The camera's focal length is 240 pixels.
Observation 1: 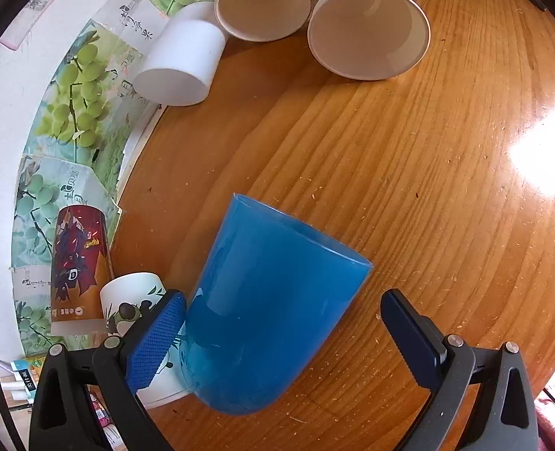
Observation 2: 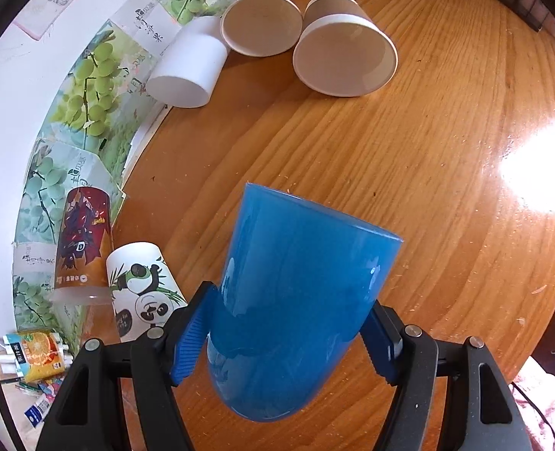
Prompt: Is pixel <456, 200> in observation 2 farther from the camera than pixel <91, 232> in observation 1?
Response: nope

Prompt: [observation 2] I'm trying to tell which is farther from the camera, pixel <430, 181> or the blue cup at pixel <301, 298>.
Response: pixel <430, 181>

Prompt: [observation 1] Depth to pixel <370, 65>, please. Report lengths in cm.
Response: 11.4cm

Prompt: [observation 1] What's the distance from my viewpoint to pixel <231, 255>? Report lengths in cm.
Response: 8.6cm

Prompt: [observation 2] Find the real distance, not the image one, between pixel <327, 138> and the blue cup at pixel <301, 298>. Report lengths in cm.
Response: 13.6cm

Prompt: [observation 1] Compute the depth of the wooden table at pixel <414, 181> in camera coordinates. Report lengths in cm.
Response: 11.9cm

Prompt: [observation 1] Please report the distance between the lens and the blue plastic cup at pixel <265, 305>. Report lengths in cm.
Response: 8.0cm

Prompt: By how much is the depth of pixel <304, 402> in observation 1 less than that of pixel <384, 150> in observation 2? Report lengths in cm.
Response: 2.5cm

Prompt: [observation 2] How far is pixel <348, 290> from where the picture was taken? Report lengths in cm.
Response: 6.7cm

